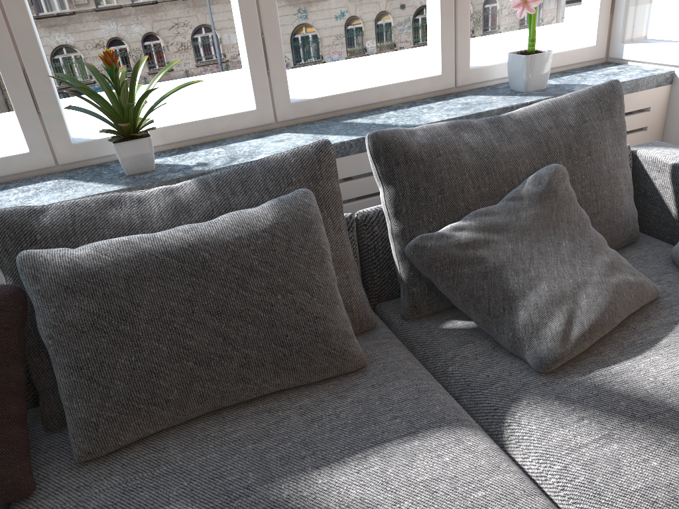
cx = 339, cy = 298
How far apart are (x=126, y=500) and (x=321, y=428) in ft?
1.30

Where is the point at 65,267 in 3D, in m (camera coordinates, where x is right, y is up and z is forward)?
(-0.55, 0.06, 1.18)

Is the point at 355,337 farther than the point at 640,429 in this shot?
Yes

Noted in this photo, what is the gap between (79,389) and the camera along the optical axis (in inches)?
45.9

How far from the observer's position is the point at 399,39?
4695 cm

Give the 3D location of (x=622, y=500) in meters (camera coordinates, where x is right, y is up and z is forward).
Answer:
(0.49, -0.35, 1.01)

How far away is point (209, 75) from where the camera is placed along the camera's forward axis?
1990 inches

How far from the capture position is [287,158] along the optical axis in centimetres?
144

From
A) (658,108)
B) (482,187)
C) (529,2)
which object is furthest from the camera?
(658,108)

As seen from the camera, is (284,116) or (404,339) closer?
(404,339)

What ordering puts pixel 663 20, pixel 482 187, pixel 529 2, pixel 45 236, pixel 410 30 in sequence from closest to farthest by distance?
pixel 45 236 < pixel 482 187 < pixel 529 2 < pixel 663 20 < pixel 410 30

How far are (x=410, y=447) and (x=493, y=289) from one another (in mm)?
456

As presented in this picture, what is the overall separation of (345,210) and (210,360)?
78 cm

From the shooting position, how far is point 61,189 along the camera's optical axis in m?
1.60

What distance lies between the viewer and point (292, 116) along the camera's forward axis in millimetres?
1956

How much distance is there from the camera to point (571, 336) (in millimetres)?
1300

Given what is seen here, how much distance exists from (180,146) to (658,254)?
150 centimetres

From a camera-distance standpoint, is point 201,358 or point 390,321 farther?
point 390,321

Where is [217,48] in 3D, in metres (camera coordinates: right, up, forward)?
(-10.40, 21.43, 50.13)

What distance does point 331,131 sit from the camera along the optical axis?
1.84 m

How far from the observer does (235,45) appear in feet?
164

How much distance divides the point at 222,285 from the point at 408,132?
2.14 ft

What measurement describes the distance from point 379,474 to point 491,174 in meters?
0.85
